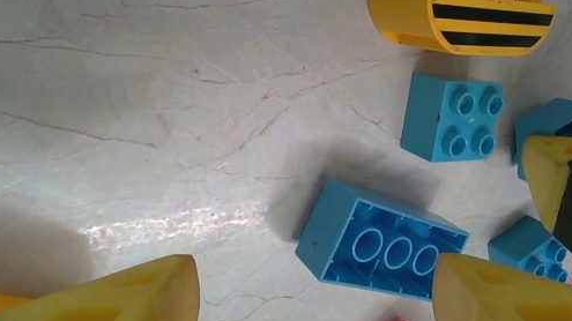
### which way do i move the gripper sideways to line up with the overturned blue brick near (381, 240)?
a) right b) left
a) right

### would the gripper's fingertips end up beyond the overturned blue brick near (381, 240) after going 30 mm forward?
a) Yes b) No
b) No

